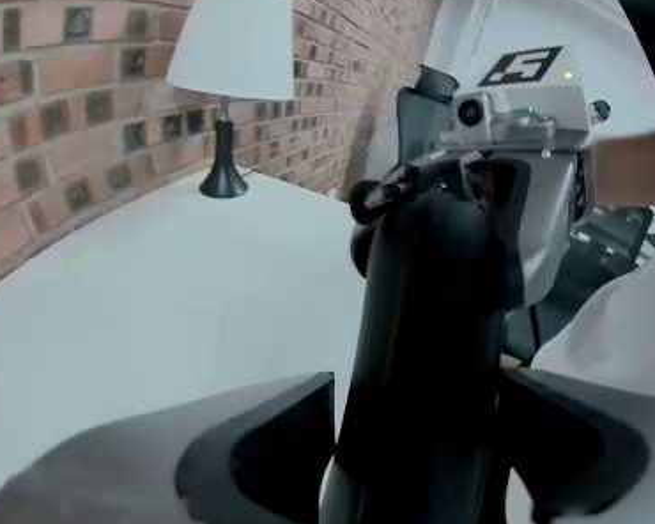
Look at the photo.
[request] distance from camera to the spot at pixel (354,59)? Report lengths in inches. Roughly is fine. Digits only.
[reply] 38
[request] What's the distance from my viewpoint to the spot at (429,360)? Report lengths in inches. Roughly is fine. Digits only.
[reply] 3
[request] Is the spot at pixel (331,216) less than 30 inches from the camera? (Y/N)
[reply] Y
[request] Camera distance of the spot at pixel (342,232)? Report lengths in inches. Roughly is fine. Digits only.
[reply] 19
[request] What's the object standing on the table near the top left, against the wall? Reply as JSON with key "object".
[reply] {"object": "table lamp"}
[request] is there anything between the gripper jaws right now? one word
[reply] yes
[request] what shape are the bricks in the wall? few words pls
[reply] rectangular blocks
